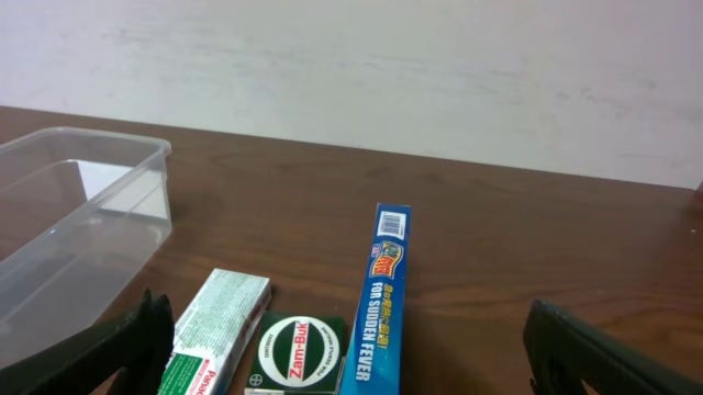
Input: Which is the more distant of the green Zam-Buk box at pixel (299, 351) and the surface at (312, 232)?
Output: The surface at (312, 232) lies farther out.
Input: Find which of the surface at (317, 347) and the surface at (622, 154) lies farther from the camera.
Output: The farther one is the surface at (622, 154).
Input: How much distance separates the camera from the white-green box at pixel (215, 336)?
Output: Estimated at 24.9 cm.
